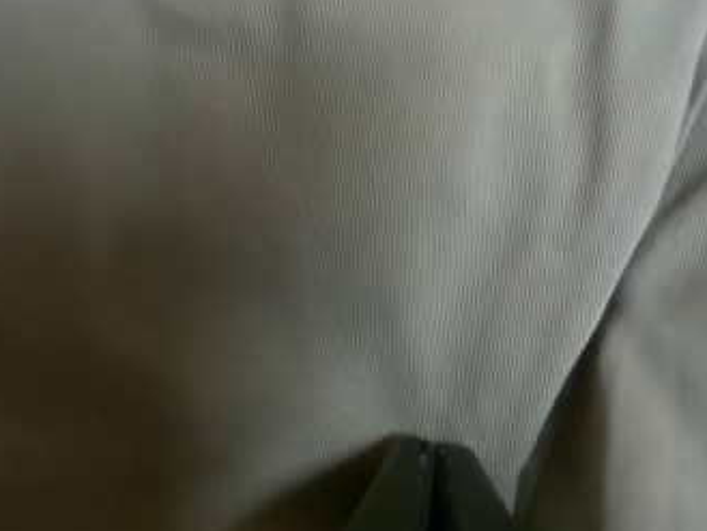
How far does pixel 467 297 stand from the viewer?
0.343ft

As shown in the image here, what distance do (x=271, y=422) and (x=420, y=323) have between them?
0.080 ft

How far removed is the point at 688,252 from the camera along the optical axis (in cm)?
12.9

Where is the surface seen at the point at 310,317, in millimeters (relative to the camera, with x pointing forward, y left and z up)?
(96, 6, -7)

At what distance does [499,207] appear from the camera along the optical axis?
4.28 inches

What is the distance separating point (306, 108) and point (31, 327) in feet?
0.150

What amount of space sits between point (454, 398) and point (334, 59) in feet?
0.176

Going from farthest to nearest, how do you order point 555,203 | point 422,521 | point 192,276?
point 555,203 > point 192,276 > point 422,521

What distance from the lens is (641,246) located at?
12.4cm

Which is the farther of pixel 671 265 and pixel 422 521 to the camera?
pixel 671 265

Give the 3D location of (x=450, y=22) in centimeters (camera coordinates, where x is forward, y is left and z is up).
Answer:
(11.3, -1.6, 4.0)

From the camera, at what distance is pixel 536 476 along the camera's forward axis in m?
0.114

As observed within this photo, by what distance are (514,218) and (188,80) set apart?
0.053 metres

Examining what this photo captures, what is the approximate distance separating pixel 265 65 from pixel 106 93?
0.022 m

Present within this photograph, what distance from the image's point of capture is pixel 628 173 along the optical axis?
0.391 ft

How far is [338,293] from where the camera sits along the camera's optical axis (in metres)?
0.098

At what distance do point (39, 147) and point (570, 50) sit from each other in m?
0.087

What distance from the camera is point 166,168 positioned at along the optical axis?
0.311 feet

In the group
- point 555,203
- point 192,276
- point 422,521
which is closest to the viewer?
point 422,521

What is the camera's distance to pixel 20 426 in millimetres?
87

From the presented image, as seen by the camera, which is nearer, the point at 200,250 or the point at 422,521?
the point at 422,521

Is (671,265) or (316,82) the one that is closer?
(316,82)

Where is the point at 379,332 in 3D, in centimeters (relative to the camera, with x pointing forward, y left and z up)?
(9.9, -0.4, -0.9)
